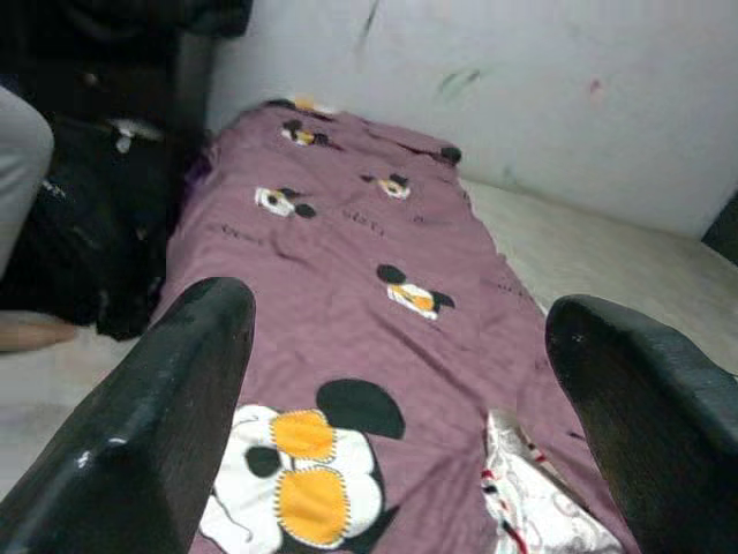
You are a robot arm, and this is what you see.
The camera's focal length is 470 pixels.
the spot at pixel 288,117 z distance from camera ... 124.3 centimetres
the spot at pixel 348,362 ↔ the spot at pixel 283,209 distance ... 40.1 centimetres
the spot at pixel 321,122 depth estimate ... 127.3 centimetres
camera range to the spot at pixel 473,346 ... 69.3 centimetres
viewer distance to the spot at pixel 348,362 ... 58.4 centimetres
